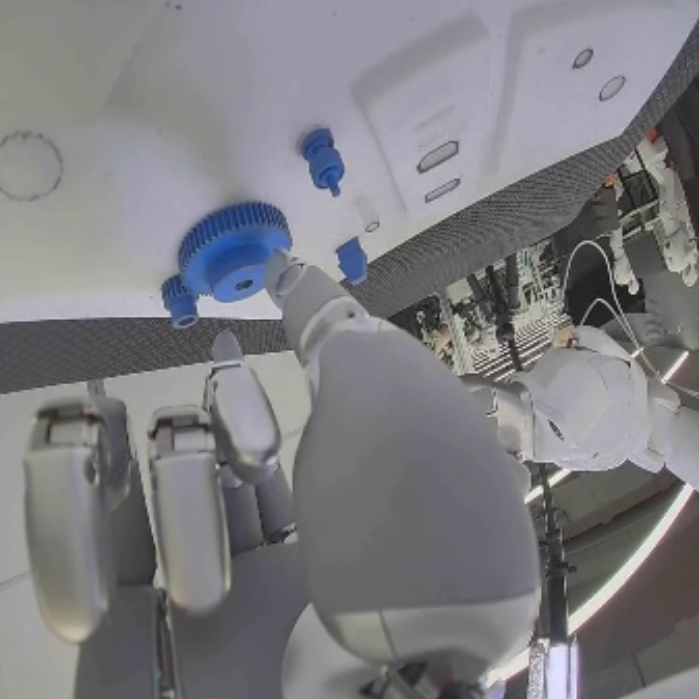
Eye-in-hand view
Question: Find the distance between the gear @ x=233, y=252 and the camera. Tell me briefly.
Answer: I'd say 13.0 cm.

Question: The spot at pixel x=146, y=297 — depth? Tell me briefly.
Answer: It's roughly 14.6 cm from the lens.

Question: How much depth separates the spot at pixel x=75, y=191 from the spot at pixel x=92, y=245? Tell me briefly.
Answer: 2.4 cm behind.

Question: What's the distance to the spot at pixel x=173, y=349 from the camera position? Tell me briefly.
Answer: It's roughly 27.5 cm from the lens.

